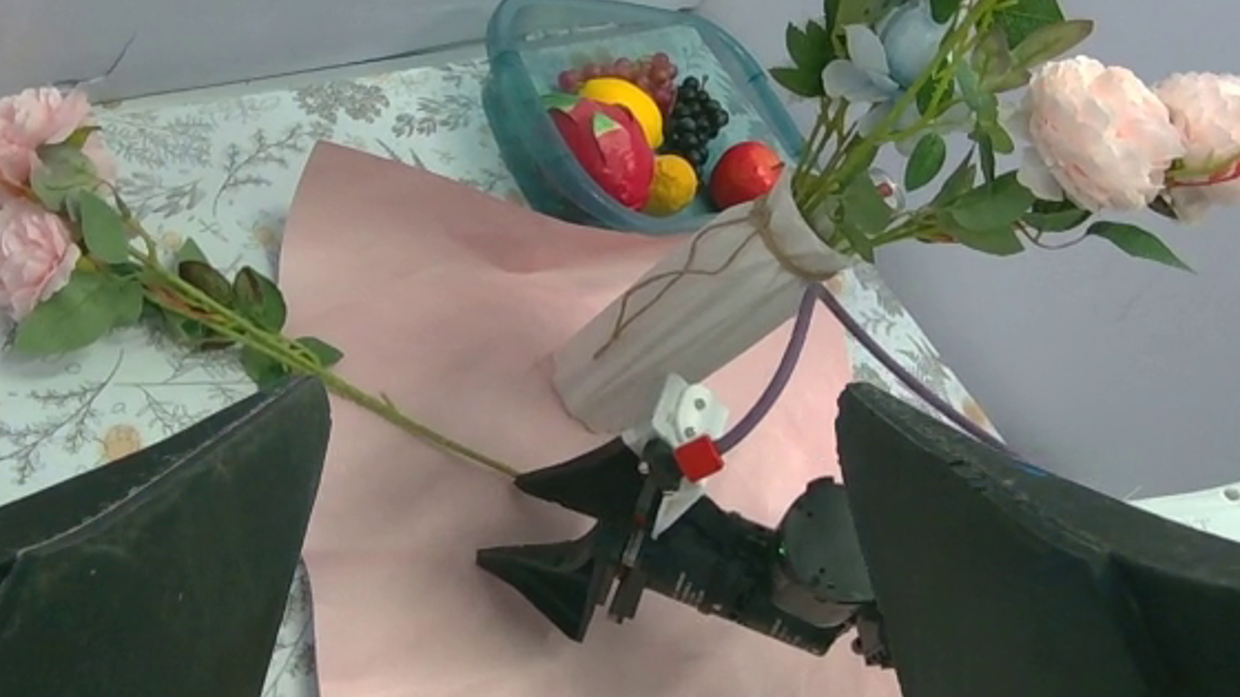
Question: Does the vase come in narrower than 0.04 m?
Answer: no

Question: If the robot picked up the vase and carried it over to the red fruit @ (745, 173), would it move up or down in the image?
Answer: up

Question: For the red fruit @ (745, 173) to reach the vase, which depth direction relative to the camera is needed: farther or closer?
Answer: closer

